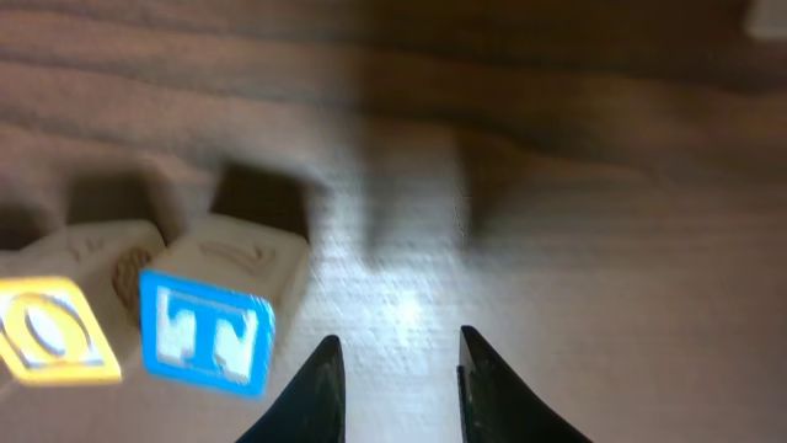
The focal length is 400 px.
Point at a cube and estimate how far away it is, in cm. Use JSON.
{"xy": [225, 282], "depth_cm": 8.8}
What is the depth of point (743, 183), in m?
0.097
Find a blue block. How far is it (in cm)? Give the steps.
Pixel: (209, 324)
Endpoints: (141, 319), (270, 351)
Size in the image = √((270 − 141)² + (351 − 319)²) = 133 px
Actual size ≈ 3.0 cm
Depth = focal length × actual size / size in the image = 400 × 3.0 / 133 = 9.0 cm
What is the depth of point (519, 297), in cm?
11.5
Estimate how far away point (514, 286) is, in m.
0.114
